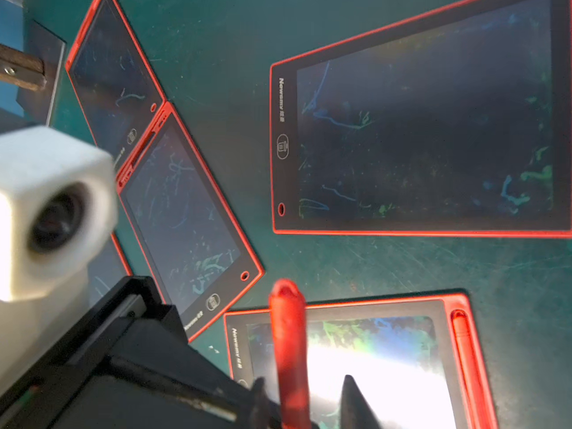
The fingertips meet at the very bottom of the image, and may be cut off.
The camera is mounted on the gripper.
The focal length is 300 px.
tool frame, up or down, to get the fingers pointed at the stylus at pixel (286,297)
up
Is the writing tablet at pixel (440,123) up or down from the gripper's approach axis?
up
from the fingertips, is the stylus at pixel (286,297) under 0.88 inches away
nope
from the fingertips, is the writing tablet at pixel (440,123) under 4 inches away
nope
